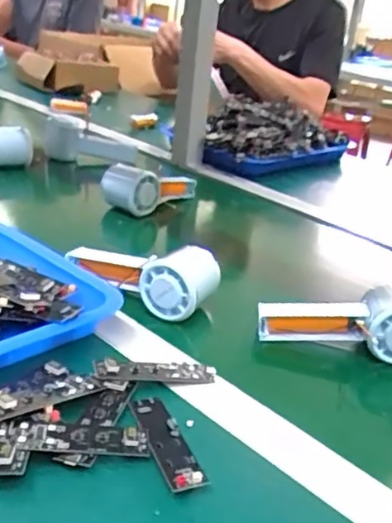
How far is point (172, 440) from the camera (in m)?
0.373
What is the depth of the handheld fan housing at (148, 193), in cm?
82.5
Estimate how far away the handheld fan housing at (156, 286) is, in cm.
56.2
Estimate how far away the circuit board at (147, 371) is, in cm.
43.4
